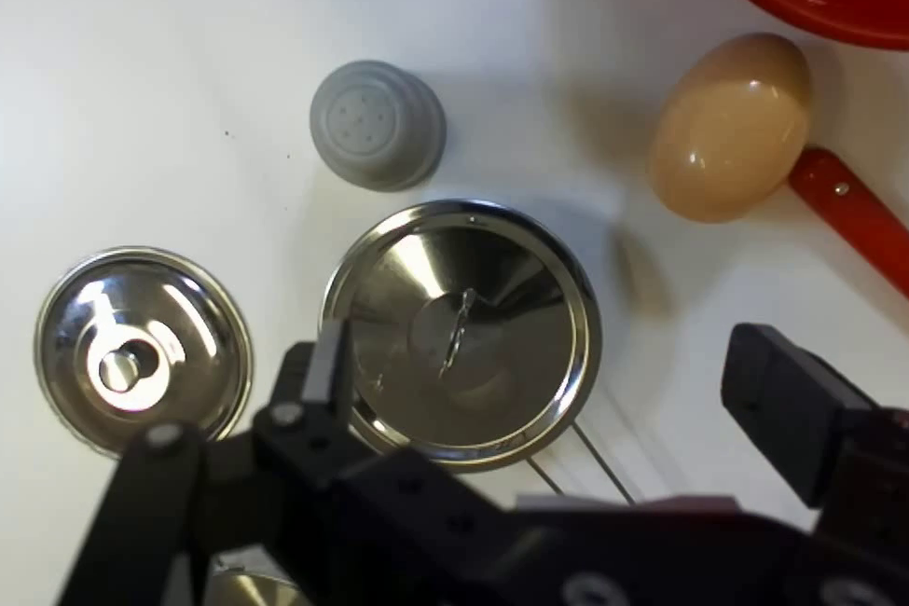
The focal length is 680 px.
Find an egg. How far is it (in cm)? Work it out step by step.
Pixel: (731, 131)
Edges: (671, 92), (794, 161)
Apparent size = sqrt((794 - 671)^2 + (161 - 92)^2) = 141 px
Physical size ≈ 4.3 cm
Distance from the camera = focal length * physical size / apparent size = 680 * 4.3 / 141 = 20.7 cm
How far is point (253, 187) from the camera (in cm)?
26.8
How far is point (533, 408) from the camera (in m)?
0.245
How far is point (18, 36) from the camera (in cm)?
26.6
